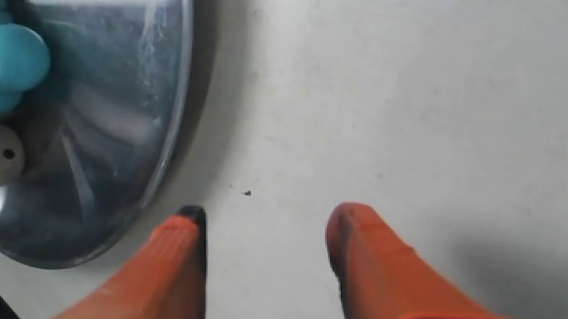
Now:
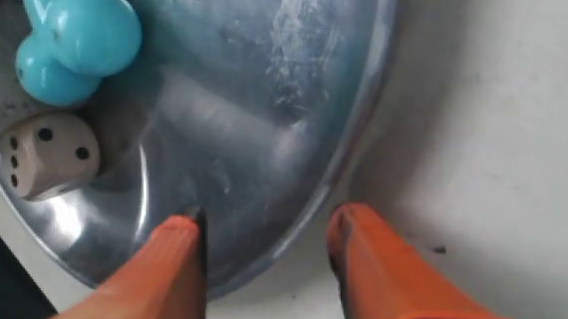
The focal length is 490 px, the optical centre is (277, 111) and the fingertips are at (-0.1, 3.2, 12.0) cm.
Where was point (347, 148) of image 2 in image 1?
[179, 127]
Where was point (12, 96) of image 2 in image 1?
out of view
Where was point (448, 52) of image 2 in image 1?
[239, 58]
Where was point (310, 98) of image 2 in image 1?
[163, 101]
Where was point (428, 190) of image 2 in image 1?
[237, 153]
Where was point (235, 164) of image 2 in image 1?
[120, 154]
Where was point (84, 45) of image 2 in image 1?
[3, 68]
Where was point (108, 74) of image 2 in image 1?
[24, 89]
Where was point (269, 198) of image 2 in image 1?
[141, 176]
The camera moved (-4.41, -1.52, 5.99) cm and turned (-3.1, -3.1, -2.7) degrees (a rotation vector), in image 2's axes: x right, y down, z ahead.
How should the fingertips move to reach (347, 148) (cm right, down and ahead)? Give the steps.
Match in image 1: (179, 127)
Lens distortion: small
Corrected for the turn = (179, 127) rotated by (3.1, 3.1, 2.7) degrees = (206, 96)
Disparity in x = 206 − 347 = -141 px
Pixels from centre = 206 − 277 = -71 px
Depth = (focal length × move right − pixels from centre × move ahead) ÷ disparity = (490 × (-4.41) − (-71) × 5.99) ÷ (-141) = (-2160.9 − (-425.29)) ÷ (-141) = -1735.61 ÷ (-141) = 12.3 cm
Right of the camera = (x − centre x) × depth ÷ focal length = (347 − 277) × 12.3 ÷ 490 = 1.8 cm
Down from the camera = (y − centre y) × depth ÷ focal length = (148 − 111) × 12.3 ÷ 490 = 0.9 cm
Offset = (right, down, depth) − fingertips = (1.8, 0.9, 12.3) − (-0.1, 3.2, 12.0) = (1.9, -2.3, 0.3) cm
Is that point where the fingertips would close? no
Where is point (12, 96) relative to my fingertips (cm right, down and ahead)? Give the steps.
Match in image 1: out of view, so can't triangulate
Depth ≈ 18.7 cm
Right of the camera = (x − centre x) × depth ÷ focal length = (12 − 277) × 18.7 ÷ 490 = -10.1 cm
Down from the camera = (y − centre y) × depth ÷ focal length = (96 − 111) × 18.7 ÷ 490 = -0.6 cm
Offset = (right, down, depth) − fingertips = (-10.1, -0.6, 18.7) − (-0.1, 3.2, 12.0) = (-10.0, -3.8, 6.7) cm
Is that point where the fingertips would close? no
